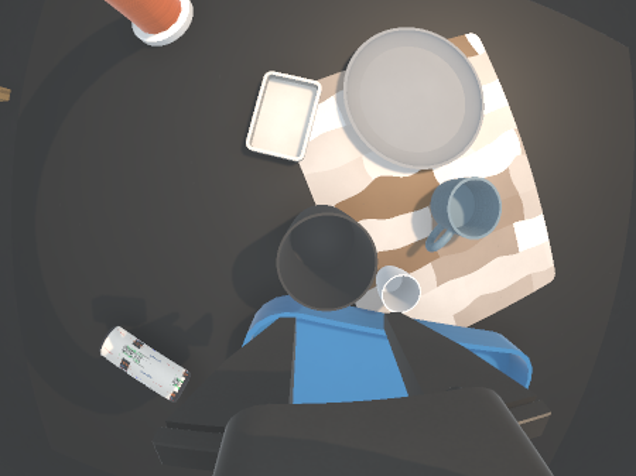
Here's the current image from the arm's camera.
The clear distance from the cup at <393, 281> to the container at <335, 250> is 3.7 cm.
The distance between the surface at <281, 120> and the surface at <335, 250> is 17.7 cm.
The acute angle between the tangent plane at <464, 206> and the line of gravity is 90 deg.
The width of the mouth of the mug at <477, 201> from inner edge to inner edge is 6.6 cm.
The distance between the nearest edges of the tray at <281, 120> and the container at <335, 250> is 5.8 cm.
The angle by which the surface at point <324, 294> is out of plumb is 1 deg.
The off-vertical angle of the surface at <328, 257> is 90 deg.
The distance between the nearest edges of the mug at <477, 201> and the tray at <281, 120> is 17.2 cm.
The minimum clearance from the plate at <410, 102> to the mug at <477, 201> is 2.0 cm.
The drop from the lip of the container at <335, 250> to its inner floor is 13.9 cm.
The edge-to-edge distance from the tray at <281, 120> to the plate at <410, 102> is 2.6 cm.
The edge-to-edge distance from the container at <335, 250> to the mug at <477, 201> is 8.3 cm.
